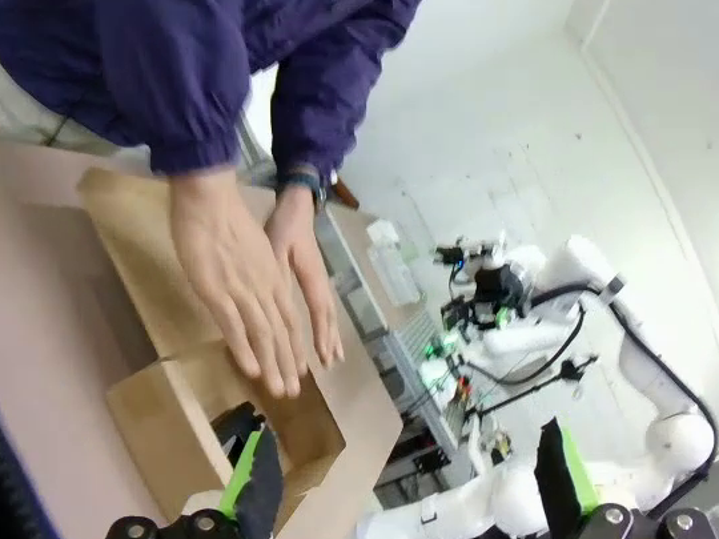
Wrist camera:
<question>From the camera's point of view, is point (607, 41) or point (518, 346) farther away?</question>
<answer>Point (607, 41).</answer>
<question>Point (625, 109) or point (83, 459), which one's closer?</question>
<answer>Point (83, 459).</answer>
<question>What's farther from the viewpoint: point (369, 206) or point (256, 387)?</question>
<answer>Point (369, 206).</answer>
